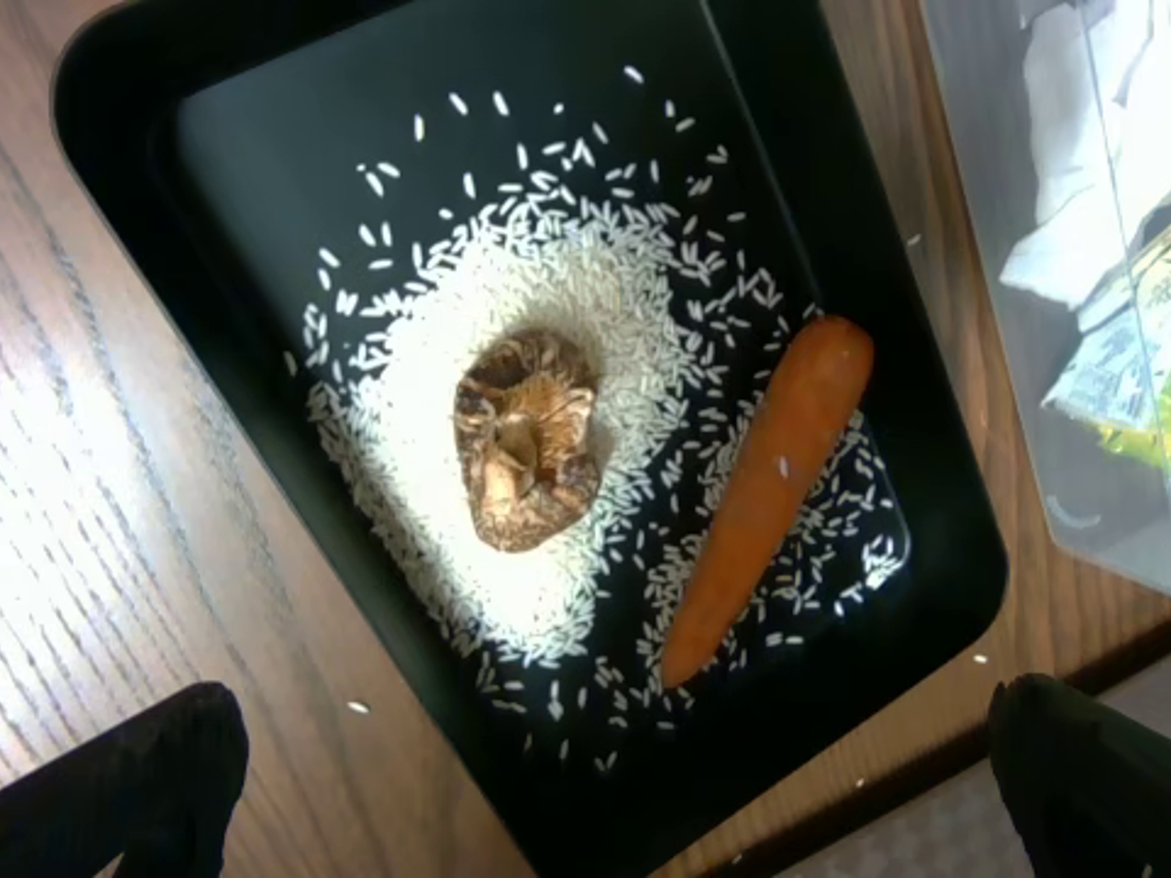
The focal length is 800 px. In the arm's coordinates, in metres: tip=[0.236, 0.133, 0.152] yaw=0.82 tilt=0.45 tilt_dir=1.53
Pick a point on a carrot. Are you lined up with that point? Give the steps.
Carrot: pixel (806, 406)
Spot straight below the gripper: (438, 466)
Offset right in the picture ≈ 0.112 m
Offset up in the picture ≈ 0.018 m
Picture right, in the arm's axes = (cos(yaw), sin(yaw)) = (cos(0.82), sin(0.82)) = (0.682, 0.731)
Picture up, in the arm's axes = (-sin(yaw), cos(yaw)) = (-0.731, 0.682)
Move = offset right × picture right + offset up × picture up = 0.112 × (0.682, 0.731) + 0.018 × (-0.731, 0.682) = (0.063, 0.094) m
Target = tip + move = (0.236, 0.133) + (0.063, 0.094) = (0.299, 0.227) m
Length of the move = √(0.063² + 0.094²) = 0.113 m
Lined up (within 0.02 m)? 0.113 ≥ 0.02, so no
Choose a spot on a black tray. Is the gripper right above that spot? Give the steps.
Black tray: pixel (742, 57)
Spot straight below the gripper: (438, 466)
Offset right in the picture ≈ 0.096 m
Offset up in the picture ≈ 0.126 m
Picture right, in the arm's axes = (cos(yaw), sin(yaw)) = (cos(0.82), sin(0.82)) = (0.682, 0.731)
Picture up, in the arm's axes = (-sin(yaw), cos(yaw)) = (-0.731, 0.682)
Move = offset right × picture right + offset up × picture up = 0.096 × (0.682, 0.731) + 0.126 × (-0.731, 0.682) = (-0.027, 0.156) m
Target = tip + move = (0.236, 0.133) + (-0.027, 0.156) = (0.209, 0.289) m
Length of the move = √((-0.027)² + 0.156²) = 0.158 m
Lined up (within 0.02 m)? 0.158 ≥ 0.02, so no
